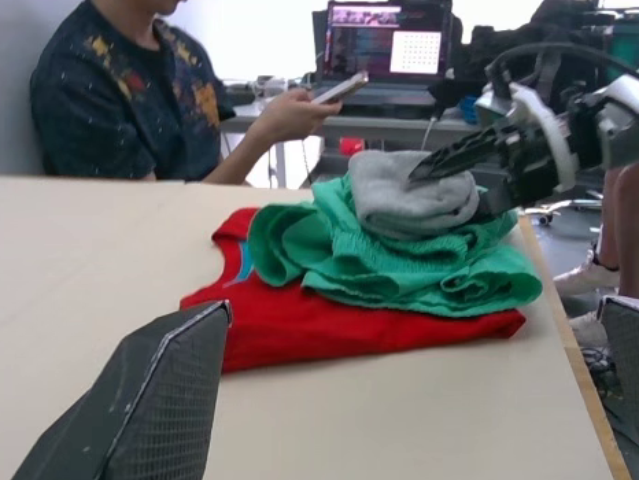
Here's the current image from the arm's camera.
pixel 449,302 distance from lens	37.8 centimetres.
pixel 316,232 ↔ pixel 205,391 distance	36.9 centimetres.
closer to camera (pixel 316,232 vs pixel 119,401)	Pixel 119,401.
